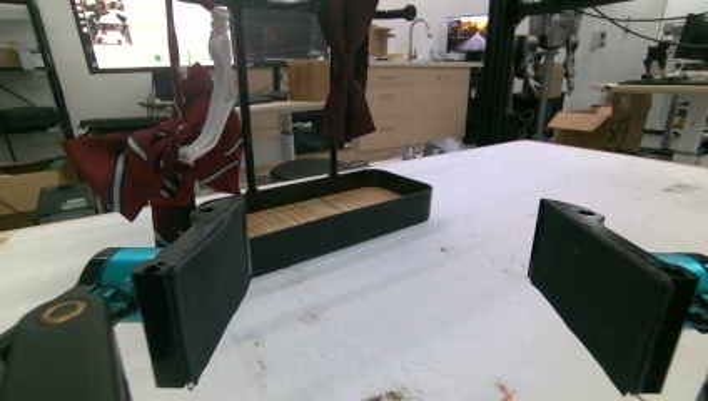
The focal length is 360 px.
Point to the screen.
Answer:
[126, 30]

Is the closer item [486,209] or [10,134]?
[486,209]

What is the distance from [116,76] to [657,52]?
5367mm

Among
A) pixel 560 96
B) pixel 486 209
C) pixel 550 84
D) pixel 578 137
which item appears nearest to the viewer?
pixel 486 209

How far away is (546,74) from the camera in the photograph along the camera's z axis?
323.8cm

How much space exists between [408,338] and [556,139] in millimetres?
2334

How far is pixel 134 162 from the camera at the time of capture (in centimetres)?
22.3

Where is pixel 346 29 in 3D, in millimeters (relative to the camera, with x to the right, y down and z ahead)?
(-6, -137, 289)

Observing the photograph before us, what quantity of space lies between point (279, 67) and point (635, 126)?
2.12 meters

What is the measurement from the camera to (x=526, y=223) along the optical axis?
33.9cm

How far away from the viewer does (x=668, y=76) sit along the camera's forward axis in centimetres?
192.3

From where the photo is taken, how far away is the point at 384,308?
0.22 meters

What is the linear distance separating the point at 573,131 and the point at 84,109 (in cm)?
320.2

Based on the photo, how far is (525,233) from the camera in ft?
1.04

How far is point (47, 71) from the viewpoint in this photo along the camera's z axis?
2325 mm

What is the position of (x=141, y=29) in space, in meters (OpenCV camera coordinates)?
(-0.842, -0.676, 1.420)

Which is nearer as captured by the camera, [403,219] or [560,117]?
[403,219]

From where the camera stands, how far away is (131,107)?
8.776ft
